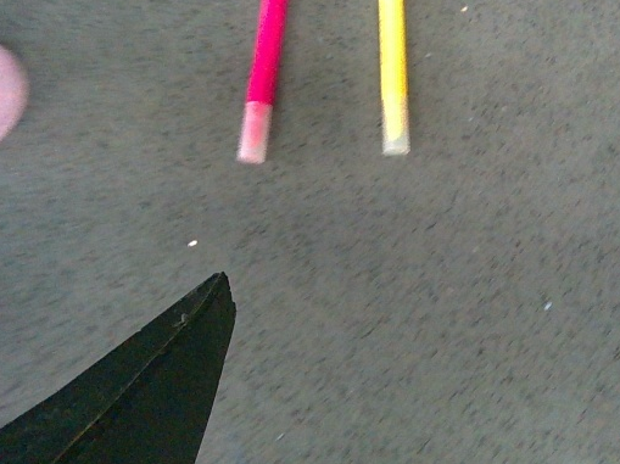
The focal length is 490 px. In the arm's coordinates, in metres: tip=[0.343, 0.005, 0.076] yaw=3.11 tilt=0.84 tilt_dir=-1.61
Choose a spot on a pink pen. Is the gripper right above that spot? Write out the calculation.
Pink pen: pixel (267, 54)
Spot straight below the gripper: (392, 321)
Error right in the picture ≈ -0.080 m
Error up in the picture ≈ 0.160 m
Picture right, in the arm's axes = (cos(yaw), sin(yaw)) = (cos(3.11), sin(3.11)) = (-1.000, 0.032)
Picture up, in the arm's axes = (-sin(yaw), cos(yaw)) = (-0.032, -1.000)
Move = error right × picture right + error up × picture up = -0.080 × (-1.000, 0.032) + 0.160 × (-0.032, -1.000) = (0.075, -0.163) m
Target = tip + move = (0.343, 0.005) + (0.075, -0.163) = (0.418, -0.158) m
Length of the move = √(0.075² + (-0.163)²) = 0.179 m
Lined up (within 0.02 m)? 0.179 ≥ 0.02, so no
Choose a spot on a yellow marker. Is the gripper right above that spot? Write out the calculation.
Yellow marker: pixel (394, 54)
Spot straight below the gripper: (392, 321)
Error right in the picture ≈ -0.001 m
Error up in the picture ≈ 0.162 m
Picture right, in the arm's axes = (cos(yaw), sin(yaw)) = (cos(3.11), sin(3.11)) = (-1.000, 0.032)
Picture up, in the arm's axes = (-sin(yaw), cos(yaw)) = (-0.032, -1.000)
Move = error right × picture right + error up × picture up = -0.001 × (-1.000, 0.032) + 0.162 × (-0.032, -1.000) = (-0.004, -0.162) m
Target = tip + move = (0.343, 0.005) + (-0.004, -0.162) = (0.339, -0.157) m
Length of the move = √((-0.004)² + (-0.162)²) = 0.162 m
Lined up (within 0.02 m)? 0.162 ≥ 0.02, so no
